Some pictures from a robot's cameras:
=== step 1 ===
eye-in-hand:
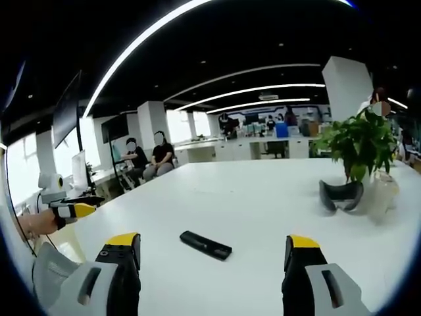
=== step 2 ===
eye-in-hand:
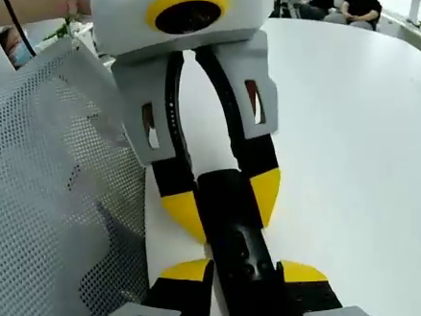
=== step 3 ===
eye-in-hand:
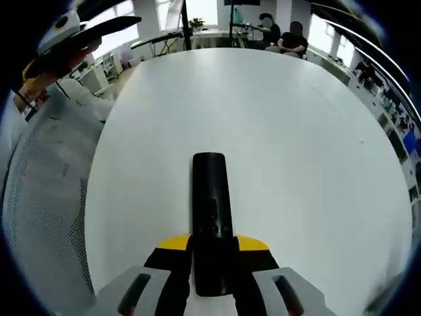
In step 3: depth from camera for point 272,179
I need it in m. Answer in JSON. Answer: {"estimate_m": 0.16}
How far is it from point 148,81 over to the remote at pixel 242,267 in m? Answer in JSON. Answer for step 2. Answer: {"estimate_m": 0.12}
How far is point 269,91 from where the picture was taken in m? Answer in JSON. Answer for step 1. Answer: {"estimate_m": 4.42}
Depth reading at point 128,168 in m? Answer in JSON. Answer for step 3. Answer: {"estimate_m": 0.17}
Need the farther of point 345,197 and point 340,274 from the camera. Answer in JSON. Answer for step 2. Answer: {"estimate": "point 345,197"}
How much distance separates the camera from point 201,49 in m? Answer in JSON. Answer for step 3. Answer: {"estimate_m": 0.48}
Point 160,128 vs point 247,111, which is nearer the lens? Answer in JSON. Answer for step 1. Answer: {"estimate": "point 160,128"}
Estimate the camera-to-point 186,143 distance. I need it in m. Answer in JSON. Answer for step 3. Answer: {"estimate_m": 0.19}
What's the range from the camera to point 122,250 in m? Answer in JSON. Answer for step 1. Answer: {"estimate_m": 0.07}
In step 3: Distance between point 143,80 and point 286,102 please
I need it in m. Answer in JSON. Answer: {"estimate_m": 0.39}
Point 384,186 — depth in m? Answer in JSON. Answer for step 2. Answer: {"estimate_m": 0.14}
